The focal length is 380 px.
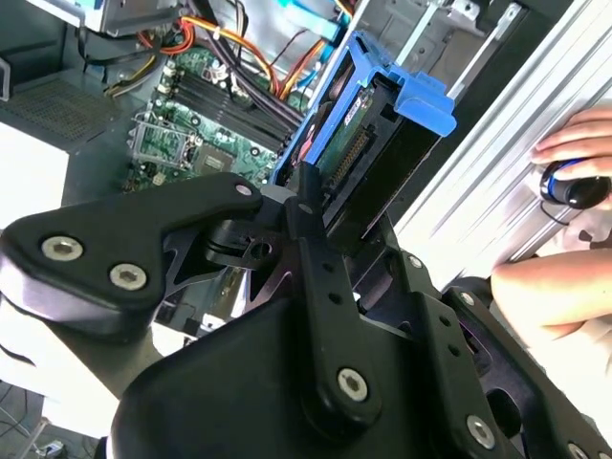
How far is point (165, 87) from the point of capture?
1.290 feet

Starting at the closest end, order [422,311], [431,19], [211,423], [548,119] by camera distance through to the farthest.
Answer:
[211,423], [422,311], [431,19], [548,119]

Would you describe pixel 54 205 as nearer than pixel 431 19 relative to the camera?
Yes

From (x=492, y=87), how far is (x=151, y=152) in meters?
0.371

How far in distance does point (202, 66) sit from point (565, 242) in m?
0.616

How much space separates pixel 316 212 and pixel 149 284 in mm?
59

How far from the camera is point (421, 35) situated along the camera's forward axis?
375mm

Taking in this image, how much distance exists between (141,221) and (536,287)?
1.630ft

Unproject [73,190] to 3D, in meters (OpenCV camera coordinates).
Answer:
(-0.214, -0.034, 0.346)

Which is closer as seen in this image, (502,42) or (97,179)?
(502,42)

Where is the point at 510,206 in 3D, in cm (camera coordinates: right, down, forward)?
(26.0, -2.7, 47.7)

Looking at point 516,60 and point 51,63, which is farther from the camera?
point 51,63

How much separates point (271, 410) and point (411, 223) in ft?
1.520

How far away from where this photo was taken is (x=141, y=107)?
42.1cm

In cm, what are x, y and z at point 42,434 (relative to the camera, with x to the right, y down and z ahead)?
(-178.3, 141.0, 254.6)

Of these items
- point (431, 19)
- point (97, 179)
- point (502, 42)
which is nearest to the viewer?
point (502, 42)

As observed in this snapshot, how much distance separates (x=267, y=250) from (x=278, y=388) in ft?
0.169

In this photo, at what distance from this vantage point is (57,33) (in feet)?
1.259

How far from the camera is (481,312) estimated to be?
0.114m

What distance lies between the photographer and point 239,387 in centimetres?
6.2

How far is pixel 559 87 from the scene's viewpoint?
15.65 inches

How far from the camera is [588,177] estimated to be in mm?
393

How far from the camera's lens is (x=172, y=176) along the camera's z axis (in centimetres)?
46.9
